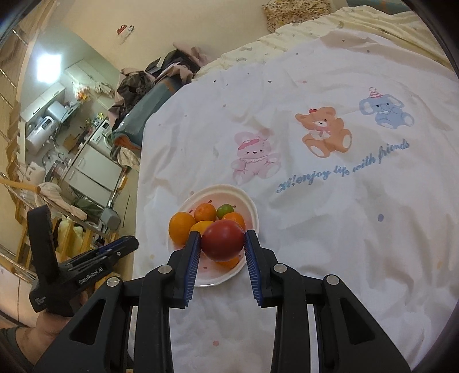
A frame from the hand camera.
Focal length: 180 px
**Question:** In the wrist camera's frame, what's the left/right, up/down and forward/back translation from the red tomato at column 222, row 241 to the plate at column 212, row 273?
[a] 1.7 cm to the left / 10.6 cm down / 16.1 cm forward [b] 1.7 cm to the left / 10.6 cm up / 16.1 cm forward
**Answer:** a

**Question:** Is the red tomato at column 222, row 241 too wide for a 2 cm grip?
[a] No [b] Yes
**Answer:** b

